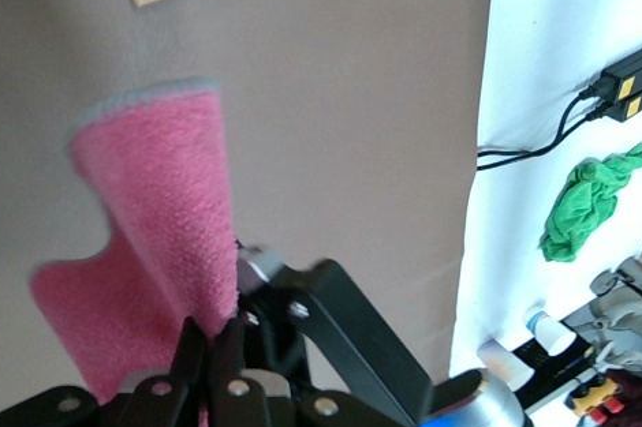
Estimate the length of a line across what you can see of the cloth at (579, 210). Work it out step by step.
Physical size ≈ 21.7 cm
Opposite edges: (545, 258), (618, 156)
Size in pixels = √((618 − 545)² + (258 − 156)²) = 125 px
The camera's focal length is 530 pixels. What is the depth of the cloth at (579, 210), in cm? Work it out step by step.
Distance = focal length × physical size ÷ size in pixels = 530 × 21.7 ÷ 125 = 92.0 cm
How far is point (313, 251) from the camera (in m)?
0.65
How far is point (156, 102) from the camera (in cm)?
14.2
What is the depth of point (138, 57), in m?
0.41
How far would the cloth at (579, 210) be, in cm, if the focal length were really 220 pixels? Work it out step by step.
Distance = focal length × physical size ÷ size in pixels = 220 × 21.7 ÷ 125 = 38.2 cm
